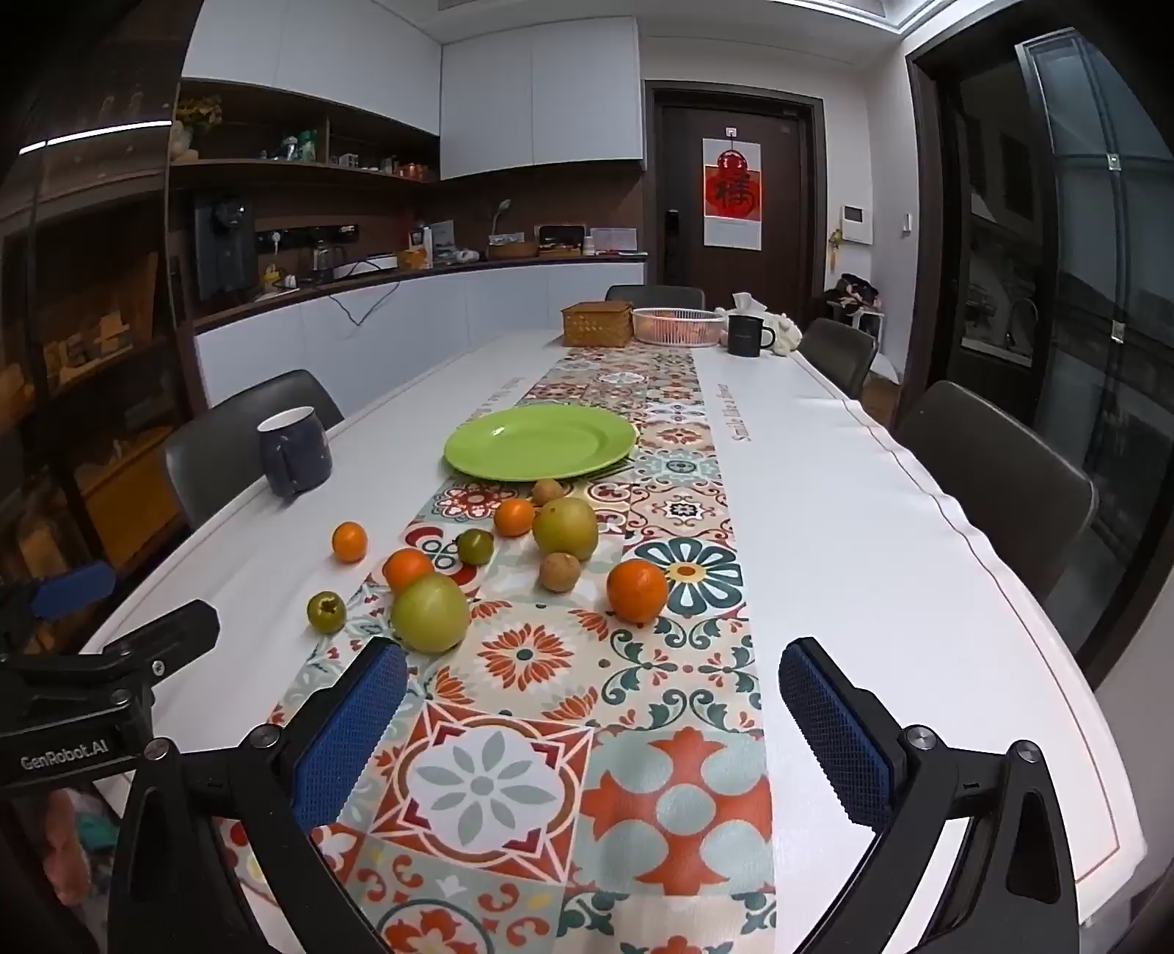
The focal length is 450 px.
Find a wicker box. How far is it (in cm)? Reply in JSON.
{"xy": [588, 323], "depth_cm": 105.0}
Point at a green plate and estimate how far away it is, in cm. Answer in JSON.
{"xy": [527, 442], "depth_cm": 54.0}
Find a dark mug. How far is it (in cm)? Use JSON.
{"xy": [295, 452], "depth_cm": 42.9}
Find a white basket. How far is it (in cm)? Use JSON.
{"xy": [658, 326], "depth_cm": 107.3}
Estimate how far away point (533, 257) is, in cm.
199.8
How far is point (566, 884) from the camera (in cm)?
14.4
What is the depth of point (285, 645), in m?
0.258
